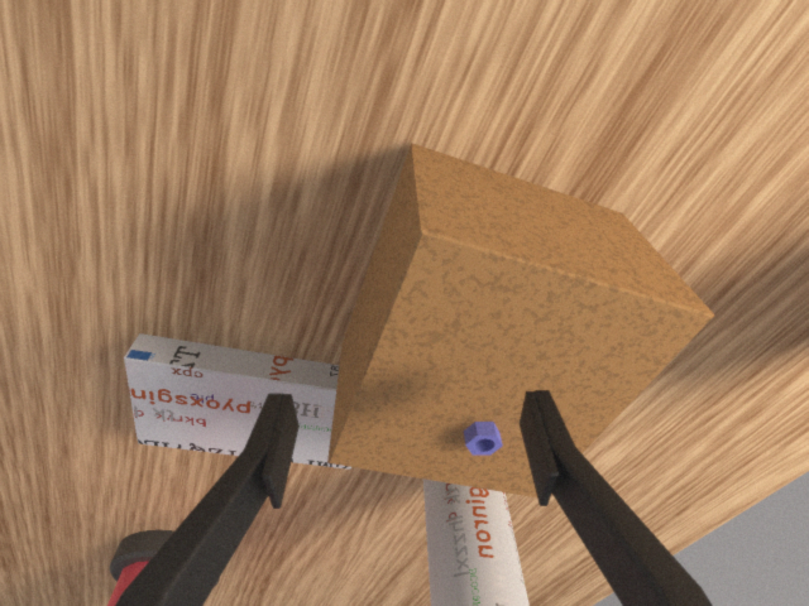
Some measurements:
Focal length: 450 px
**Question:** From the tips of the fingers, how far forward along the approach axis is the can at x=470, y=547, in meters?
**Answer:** Roughly 0.024 meters.

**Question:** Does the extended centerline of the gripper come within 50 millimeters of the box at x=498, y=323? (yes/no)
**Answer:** yes

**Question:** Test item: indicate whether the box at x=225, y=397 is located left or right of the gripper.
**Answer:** The box at x=225, y=397? left.

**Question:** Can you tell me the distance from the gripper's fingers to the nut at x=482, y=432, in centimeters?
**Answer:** approx 4.7 centimeters

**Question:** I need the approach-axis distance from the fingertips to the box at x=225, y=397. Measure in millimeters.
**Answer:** The box at x=225, y=397: 76 millimeters.

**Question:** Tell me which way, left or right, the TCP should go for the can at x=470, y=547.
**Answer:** Right!

